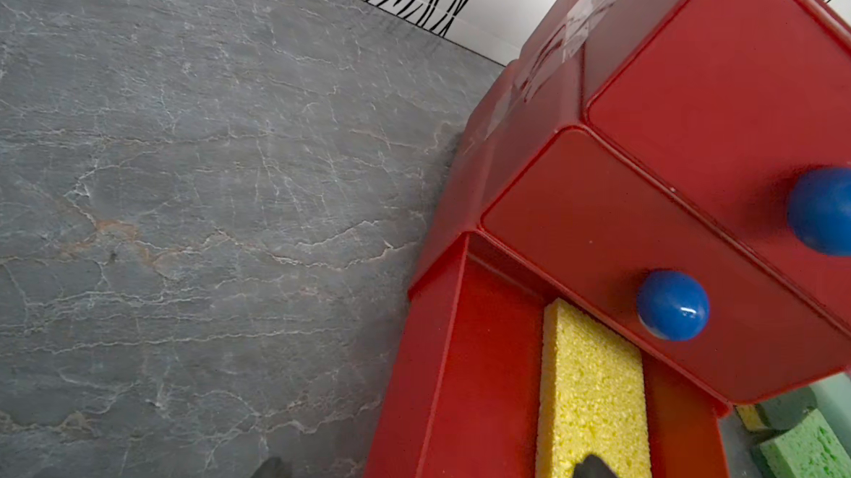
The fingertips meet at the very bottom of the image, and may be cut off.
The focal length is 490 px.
Question: I want to know the distance between the gripper fingertips and the sponge at pixel column 590, row 370. I need it in centimeters.
Answer: 24.7 cm

